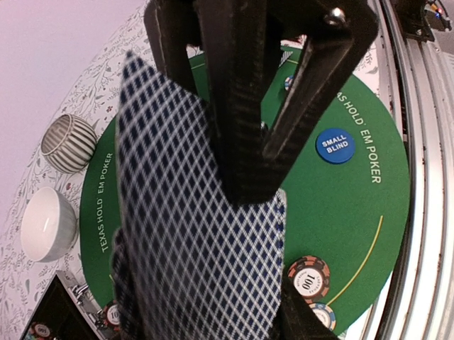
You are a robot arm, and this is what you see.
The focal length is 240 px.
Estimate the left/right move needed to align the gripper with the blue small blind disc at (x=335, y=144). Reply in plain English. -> Roughly 13.0 cm to the right for the blue small blind disc at (x=335, y=144).
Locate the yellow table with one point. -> I don't see a yellow table.
